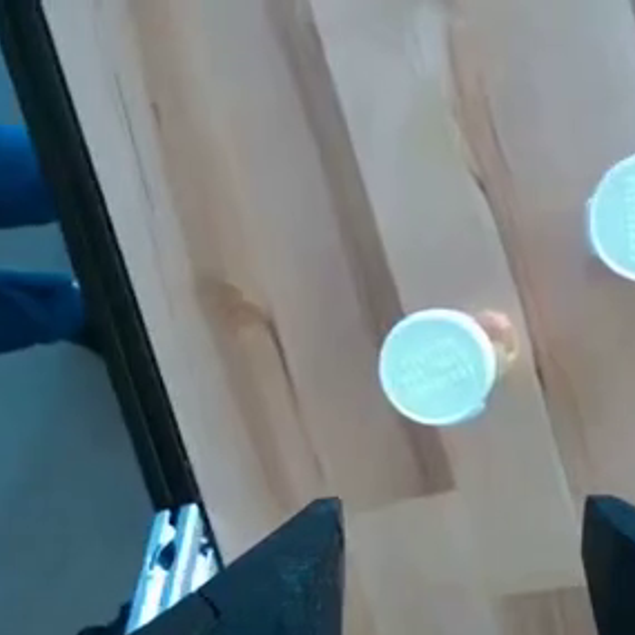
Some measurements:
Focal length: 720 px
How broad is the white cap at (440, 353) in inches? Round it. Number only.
1
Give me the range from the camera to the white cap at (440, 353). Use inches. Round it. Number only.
7
